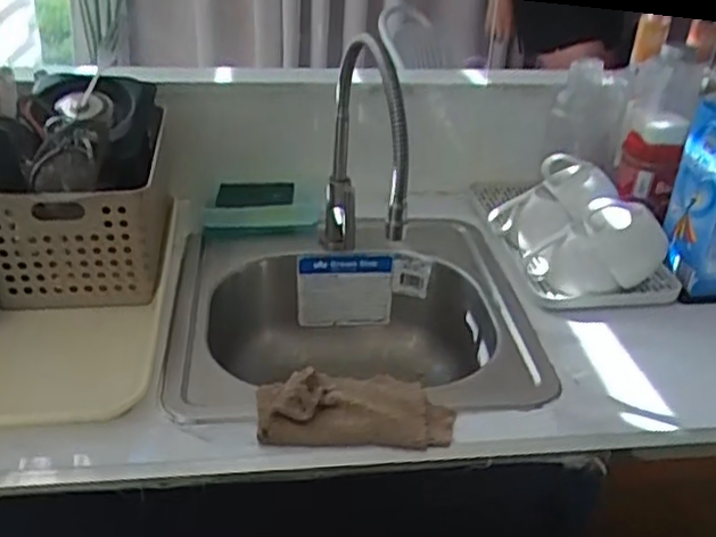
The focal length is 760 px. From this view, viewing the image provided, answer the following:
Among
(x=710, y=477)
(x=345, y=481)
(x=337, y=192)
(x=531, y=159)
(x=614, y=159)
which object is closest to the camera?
(x=345, y=481)

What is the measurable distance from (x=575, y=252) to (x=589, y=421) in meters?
0.22

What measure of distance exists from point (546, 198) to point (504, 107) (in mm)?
193

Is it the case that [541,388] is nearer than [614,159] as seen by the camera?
Yes

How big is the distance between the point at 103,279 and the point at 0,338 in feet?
0.36

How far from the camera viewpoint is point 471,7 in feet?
8.73

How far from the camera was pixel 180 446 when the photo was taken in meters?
0.63

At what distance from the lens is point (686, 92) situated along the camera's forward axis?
0.93m

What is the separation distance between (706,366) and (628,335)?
8.1 centimetres

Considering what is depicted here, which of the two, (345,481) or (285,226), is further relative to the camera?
(285,226)

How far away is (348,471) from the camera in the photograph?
0.62m

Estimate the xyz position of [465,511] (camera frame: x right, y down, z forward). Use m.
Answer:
(0.095, 0.215, 0.675)

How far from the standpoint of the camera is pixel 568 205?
864 millimetres

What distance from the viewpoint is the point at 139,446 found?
625mm

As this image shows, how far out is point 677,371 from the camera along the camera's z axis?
77.7 cm

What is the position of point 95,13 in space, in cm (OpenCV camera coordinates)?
(-61.5, -59.8, 178.3)

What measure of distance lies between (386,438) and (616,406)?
0.727ft

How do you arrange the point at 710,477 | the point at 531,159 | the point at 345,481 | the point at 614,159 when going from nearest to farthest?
1. the point at 345,481
2. the point at 710,477
3. the point at 614,159
4. the point at 531,159

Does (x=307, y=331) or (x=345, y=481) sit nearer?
(x=345, y=481)

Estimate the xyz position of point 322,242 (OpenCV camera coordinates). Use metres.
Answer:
(-0.042, -0.031, 0.912)

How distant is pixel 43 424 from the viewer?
63.6 centimetres

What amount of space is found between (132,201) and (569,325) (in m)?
0.46

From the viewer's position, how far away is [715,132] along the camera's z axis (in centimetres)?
79.8
